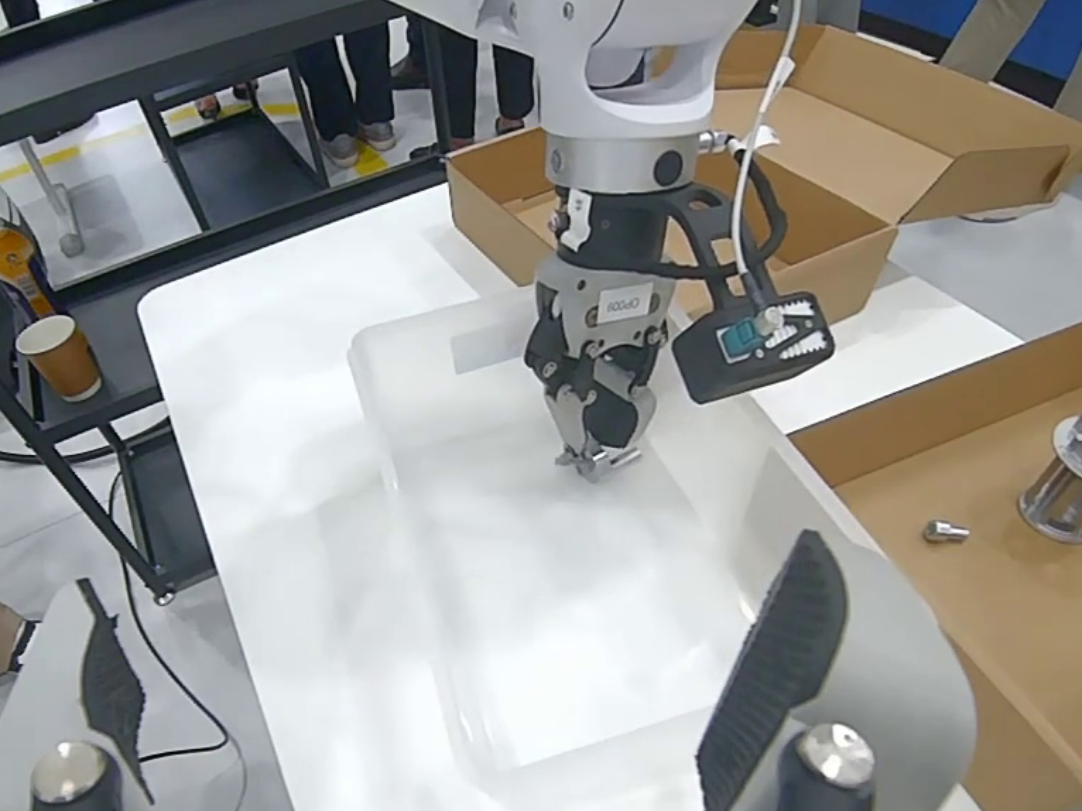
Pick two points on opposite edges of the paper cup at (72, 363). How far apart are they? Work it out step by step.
Real span ≈ 11.3 cm
Opposite edges: (35, 324), (97, 389)
Span in the image = √((97 - 35)² + (389 - 324)²) = 90 px
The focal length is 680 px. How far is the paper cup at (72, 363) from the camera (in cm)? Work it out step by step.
Distance from the camera = focal length · real span / span in the image = 680 · 11.3 / 90 = 85.4 cm
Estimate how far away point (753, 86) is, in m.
0.701
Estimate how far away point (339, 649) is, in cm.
39.2
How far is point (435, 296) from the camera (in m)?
0.600
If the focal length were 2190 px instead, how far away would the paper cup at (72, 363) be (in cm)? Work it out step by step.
Distance from the camera = focal length · real span / span in the image = 2190 · 11.3 / 90 = 275.0 cm
